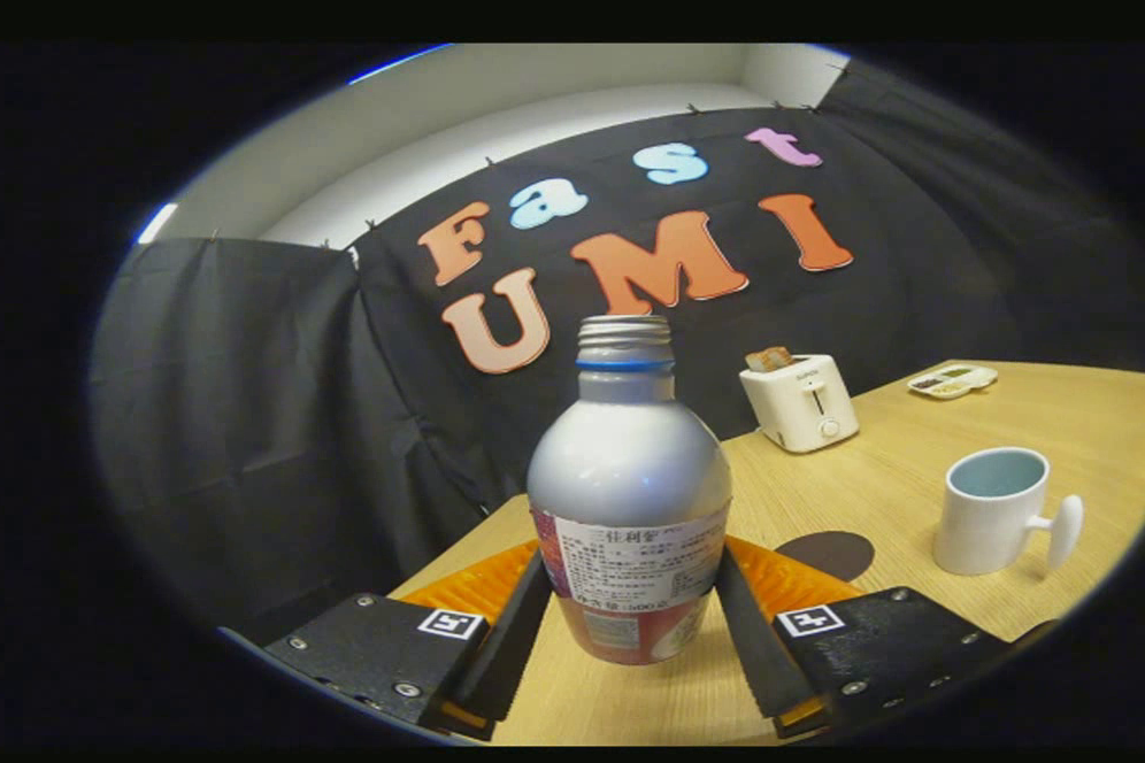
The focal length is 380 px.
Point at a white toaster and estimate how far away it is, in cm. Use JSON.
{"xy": [798, 393], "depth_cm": 46.0}
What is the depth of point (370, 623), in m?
0.06
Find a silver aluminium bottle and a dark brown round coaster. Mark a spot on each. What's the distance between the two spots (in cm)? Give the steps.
Silver aluminium bottle: at (629, 465), depth: about 9.6 cm
Dark brown round coaster: at (838, 552), depth: about 24.7 cm
Offset in the image plane: about 20.9 cm
Depth offset = 24.7 - 9.6 = 15.1 cm
Straight-line distance = sqrt(offset in the image plane^2 + depth offset^2) = sqrt(20.9^2 + 15.1^2) = 25.8 cm
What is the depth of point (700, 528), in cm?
10.1
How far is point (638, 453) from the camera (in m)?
0.10
